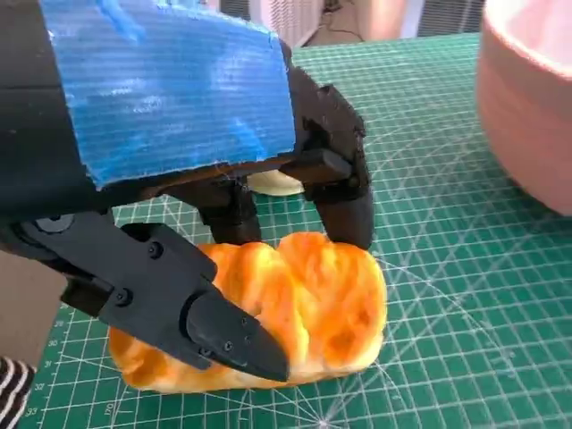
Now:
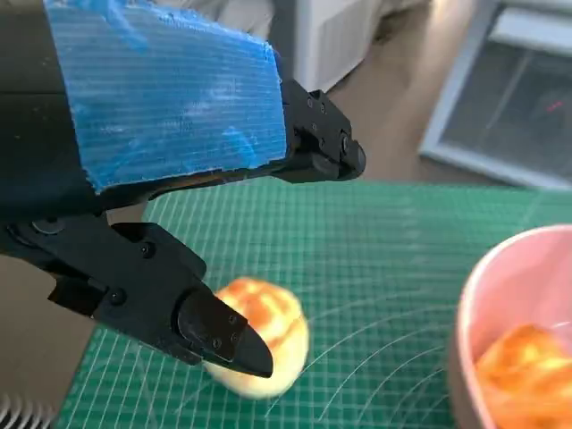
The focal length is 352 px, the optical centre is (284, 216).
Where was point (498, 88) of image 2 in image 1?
[450, 23]
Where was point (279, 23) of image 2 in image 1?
out of view
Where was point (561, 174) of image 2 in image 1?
hidden
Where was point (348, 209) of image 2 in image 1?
[338, 63]
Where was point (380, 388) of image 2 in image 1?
[409, 175]
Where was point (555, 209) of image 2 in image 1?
hidden
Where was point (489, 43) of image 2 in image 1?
out of view
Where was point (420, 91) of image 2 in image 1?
hidden
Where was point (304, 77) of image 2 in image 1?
hidden
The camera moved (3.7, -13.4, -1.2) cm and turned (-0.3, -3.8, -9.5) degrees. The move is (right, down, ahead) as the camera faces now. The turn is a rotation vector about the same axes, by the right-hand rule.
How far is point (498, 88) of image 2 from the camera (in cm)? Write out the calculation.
Match in image 1: (450, 23)
Lens distortion: small
Corrected for the turn = (450, 23) rotated by (0.3, 3.8, 9.5) degrees = (511, 47)
Shift in y = 47 - 88 = -41 px
Pixels from centre = 47 - 216 = -169 px
Depth = (focal length · move down - pixels from centre · move ahead) / shift = (352 · (-13.4) - (-169) · (-1.2)) / (-41) = (-4716.8 - 202.8) / (-41) = -4919.6 / (-41) = 120.0 cm
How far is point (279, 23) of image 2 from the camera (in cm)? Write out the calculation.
Match in image 1: out of view, so can't triangulate
Estimated depth ≈ 142.6 cm
